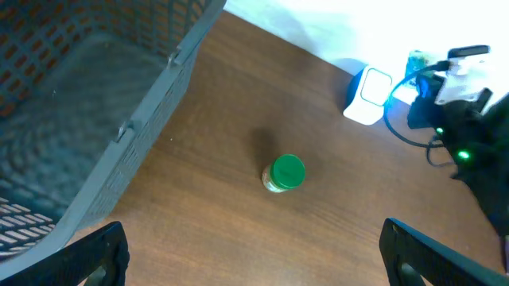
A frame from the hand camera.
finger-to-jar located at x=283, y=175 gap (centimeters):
40.0
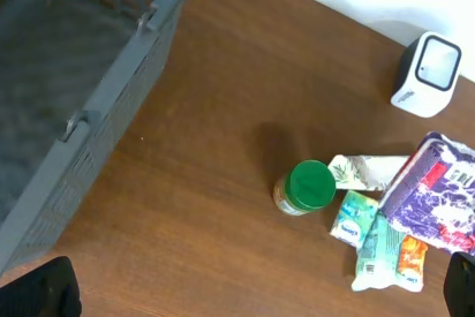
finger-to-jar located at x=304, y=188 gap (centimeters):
41.1
